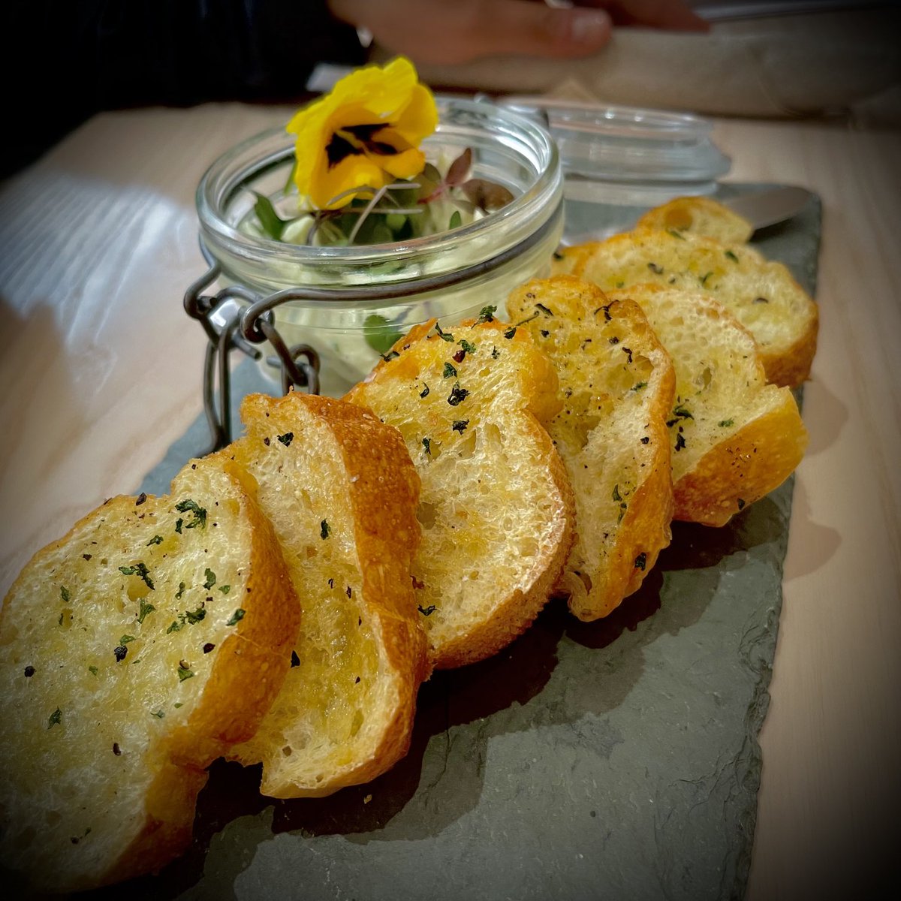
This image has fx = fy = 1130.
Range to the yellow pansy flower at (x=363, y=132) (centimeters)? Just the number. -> 27.2
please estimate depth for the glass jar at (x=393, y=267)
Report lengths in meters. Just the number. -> 0.249
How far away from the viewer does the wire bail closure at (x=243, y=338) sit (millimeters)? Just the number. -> 259
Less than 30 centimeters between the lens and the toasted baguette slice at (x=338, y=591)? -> Yes
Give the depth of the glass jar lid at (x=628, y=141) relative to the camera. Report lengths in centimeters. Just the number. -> 38.9
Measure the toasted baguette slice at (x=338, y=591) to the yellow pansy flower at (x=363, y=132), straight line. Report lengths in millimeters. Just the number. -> 117
